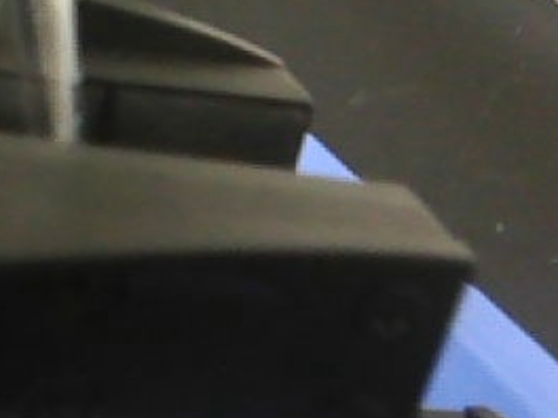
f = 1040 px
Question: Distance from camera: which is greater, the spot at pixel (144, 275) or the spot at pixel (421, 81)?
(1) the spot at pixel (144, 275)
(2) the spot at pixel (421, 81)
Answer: 2

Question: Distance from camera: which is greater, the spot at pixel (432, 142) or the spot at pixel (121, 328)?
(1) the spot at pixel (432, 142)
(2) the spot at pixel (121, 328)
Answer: 1

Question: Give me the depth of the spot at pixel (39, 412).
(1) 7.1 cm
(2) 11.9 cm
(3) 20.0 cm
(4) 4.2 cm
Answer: 1

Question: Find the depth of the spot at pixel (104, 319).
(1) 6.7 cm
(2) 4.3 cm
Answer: 1

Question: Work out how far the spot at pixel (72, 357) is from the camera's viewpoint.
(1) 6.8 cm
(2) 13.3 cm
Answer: 1

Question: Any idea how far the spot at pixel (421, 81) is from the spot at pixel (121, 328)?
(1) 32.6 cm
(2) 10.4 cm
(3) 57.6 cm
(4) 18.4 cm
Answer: 1

